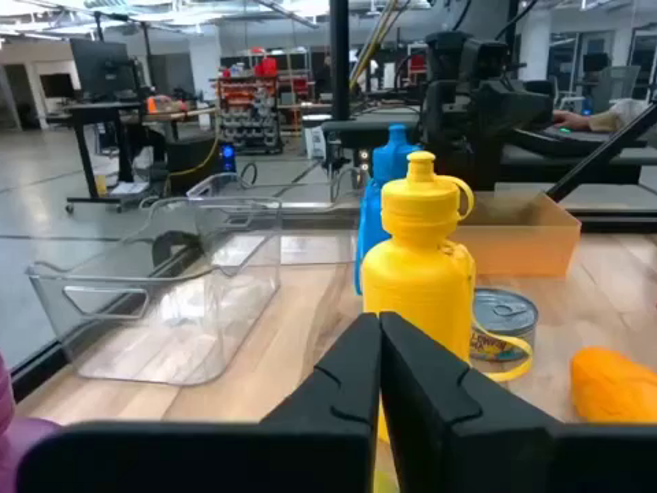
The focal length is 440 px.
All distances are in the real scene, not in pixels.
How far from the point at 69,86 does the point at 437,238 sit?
237.99 inches

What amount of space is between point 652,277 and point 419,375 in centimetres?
60.6

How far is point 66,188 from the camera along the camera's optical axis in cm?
491.2

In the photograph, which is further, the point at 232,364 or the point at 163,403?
the point at 232,364

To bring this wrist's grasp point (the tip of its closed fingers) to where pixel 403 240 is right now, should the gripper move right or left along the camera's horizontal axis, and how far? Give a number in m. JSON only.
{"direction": "right", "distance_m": 0.032}

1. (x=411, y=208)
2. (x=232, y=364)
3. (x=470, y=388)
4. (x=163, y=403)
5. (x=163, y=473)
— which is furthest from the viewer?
(x=232, y=364)

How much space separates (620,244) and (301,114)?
16.150 ft

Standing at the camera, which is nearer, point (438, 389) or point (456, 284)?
point (438, 389)

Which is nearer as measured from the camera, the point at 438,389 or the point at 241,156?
the point at 438,389

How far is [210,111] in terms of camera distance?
190.64 inches

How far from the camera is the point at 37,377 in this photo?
394 mm

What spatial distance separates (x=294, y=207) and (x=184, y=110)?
4.283 m

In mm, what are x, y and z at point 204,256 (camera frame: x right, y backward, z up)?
(-184, -664, -15)

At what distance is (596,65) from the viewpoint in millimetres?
4072

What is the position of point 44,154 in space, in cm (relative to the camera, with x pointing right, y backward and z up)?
(-346.1, -545.5, 112.6)

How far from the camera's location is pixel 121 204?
423.1 cm

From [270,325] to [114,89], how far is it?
430.5cm

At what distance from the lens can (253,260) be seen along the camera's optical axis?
462 millimetres

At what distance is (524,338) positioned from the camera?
0.385 meters

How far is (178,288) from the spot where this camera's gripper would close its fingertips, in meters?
0.271

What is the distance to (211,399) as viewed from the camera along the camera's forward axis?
0.366 metres

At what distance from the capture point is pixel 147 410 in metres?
0.357

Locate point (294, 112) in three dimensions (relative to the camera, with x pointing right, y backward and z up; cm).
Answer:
(-39.1, -522.1, 156.3)

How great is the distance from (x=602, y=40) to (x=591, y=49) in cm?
11.9

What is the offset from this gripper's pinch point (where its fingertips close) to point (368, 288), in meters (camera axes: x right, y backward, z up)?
(0.013, -0.172, -0.006)

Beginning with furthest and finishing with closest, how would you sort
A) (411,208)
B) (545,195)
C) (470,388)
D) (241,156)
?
(241,156) → (545,195) → (411,208) → (470,388)

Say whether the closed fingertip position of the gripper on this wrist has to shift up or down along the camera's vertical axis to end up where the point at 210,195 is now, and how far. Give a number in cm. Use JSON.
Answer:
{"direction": "up", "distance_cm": 9.6}
